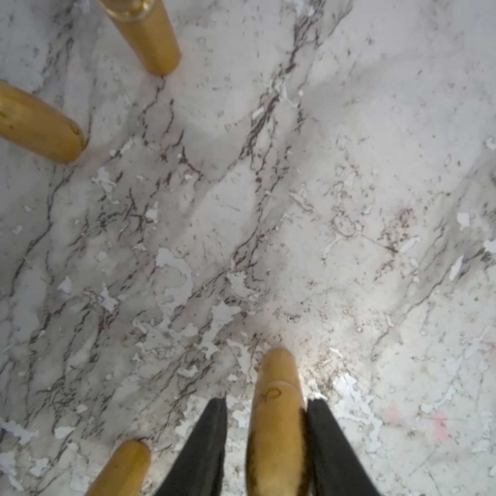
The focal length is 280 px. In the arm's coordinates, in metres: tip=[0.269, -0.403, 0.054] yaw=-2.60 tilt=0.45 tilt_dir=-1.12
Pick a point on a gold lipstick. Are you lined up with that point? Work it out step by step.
Gold lipstick: at (276, 411)
Spot straight below the gripper: (263, 410)
Error right in the image: about 0.003 m
Error up in the image: about 0.005 m
Image right, in the arm's axes = (cos(yaw), sin(yaw)) = (cos(-2.60), sin(-2.60)) = (-0.857, -0.516)
Image up, in the arm's axes = (-sin(yaw), cos(yaw)) = (0.516, -0.857)
Move = error right * image right + error up * image up = 0.003 * (-0.857, -0.516) + 0.005 * (0.516, -0.857) = (0.000, -0.006) m
Target = tip + move = (0.269, -0.403) + (0.000, -0.006) = (0.269, -0.409) m
Distance to move = sqrt(0.000^2 + (-0.006)^2) = 0.006 m
Lined up (within 0.02 m)? 0.006 < 0.02, so yes
